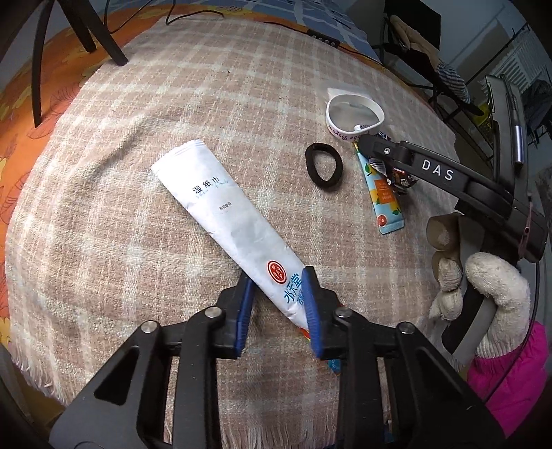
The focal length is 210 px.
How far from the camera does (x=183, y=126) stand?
13.9cm

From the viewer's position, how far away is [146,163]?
0.122m

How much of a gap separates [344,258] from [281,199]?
62mm

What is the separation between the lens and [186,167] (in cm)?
11.2

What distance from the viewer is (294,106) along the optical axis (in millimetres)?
183

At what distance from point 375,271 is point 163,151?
0.182 m

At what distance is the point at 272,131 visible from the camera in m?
0.163

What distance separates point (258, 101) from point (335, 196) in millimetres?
109

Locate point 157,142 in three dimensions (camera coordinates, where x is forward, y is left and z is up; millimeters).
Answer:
(129, 86, 54)

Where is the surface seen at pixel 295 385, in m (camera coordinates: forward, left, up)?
(0.108, -0.013, -0.110)

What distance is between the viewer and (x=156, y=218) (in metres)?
0.114

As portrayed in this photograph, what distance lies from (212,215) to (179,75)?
15.7 centimetres

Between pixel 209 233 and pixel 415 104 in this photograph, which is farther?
pixel 415 104

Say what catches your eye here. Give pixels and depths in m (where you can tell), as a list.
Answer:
- pink sleeve [511,380]
- checked blanket [144,144]: 0.125 m

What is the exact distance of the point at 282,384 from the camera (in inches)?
4.17

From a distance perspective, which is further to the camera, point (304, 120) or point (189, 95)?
point (304, 120)

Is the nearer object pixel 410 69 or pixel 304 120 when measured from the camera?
pixel 304 120

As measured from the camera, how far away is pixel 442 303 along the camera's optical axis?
12.4cm
